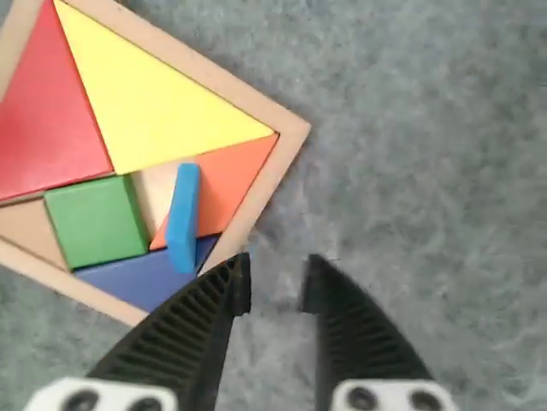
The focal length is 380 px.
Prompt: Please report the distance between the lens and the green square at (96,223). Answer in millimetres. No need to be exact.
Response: 166 millimeters.

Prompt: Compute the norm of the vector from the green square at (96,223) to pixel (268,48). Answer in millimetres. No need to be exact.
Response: 104 millimeters.

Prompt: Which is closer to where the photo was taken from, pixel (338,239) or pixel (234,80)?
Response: Pixel (234,80).

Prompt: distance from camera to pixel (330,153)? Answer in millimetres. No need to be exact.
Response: 174 millimeters.

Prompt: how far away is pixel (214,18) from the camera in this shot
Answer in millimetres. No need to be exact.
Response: 158 millimeters.

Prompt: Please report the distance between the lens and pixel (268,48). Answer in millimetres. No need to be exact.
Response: 161 millimeters.

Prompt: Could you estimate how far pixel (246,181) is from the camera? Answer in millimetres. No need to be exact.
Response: 165 millimeters.

